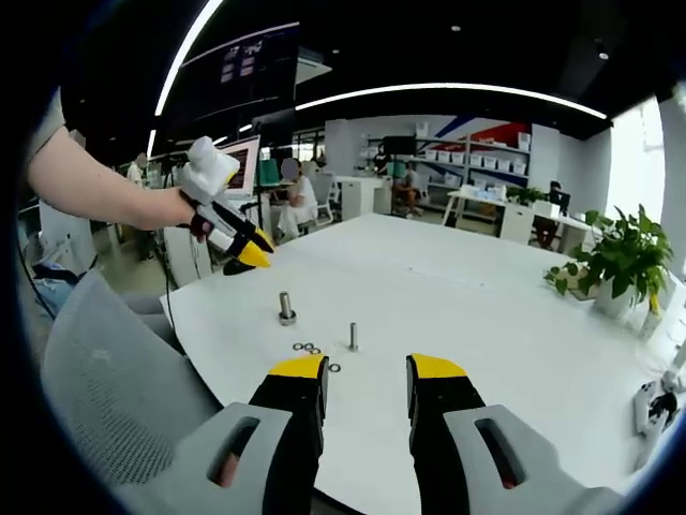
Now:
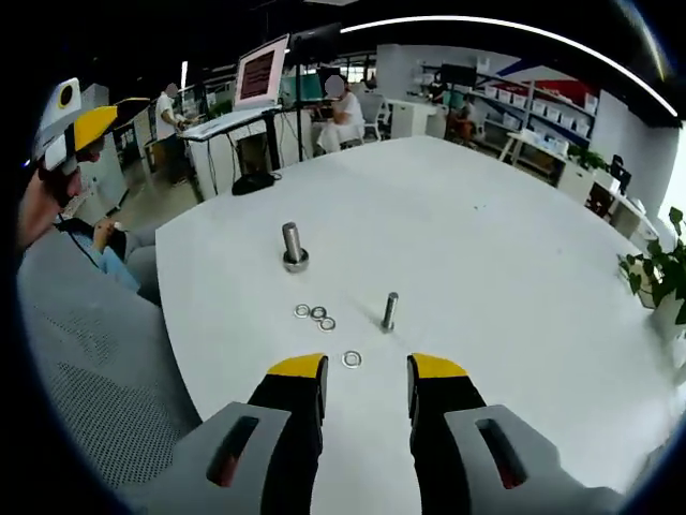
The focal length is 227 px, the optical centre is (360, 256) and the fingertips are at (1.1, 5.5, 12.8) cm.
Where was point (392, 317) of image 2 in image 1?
[355, 340]
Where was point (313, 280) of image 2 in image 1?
[302, 328]
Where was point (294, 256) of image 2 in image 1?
[286, 315]
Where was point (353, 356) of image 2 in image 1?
[335, 365]
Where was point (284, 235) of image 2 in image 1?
[280, 300]
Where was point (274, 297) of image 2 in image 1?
[273, 342]
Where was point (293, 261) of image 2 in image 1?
[286, 317]
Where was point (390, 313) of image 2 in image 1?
[353, 338]
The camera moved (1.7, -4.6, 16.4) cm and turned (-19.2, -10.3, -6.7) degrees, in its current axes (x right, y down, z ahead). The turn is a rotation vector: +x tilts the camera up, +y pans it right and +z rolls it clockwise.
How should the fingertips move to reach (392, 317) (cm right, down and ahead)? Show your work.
Same point in image 1: (355, 340)
Lens distortion: too large to triangulate
Depth by eye: about 22.1 cm
Right of the camera: about 3.3 cm
Down from the camera: about 6.1 cm
Offset = (right, down, depth) - fingertips = (3.3, 6.1, 22.1) - (1.1, 5.5, 12.8) = (2.2, 0.6, 9.3) cm
Between the fingers? no
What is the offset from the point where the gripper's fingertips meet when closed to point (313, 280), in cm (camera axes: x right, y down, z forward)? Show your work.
Same point in image 1: (302, 328)
Lens distortion: too large to triangulate
Depth by eye: about 28.9 cm
Right of the camera: about -6.1 cm
Down from the camera: about 3.2 cm
Offset = (right, down, depth) - fingertips = (-6.1, 3.2, 28.9) - (1.1, 5.5, 12.8) = (-7.2, -2.3, 16.1) cm
Between the fingers? no
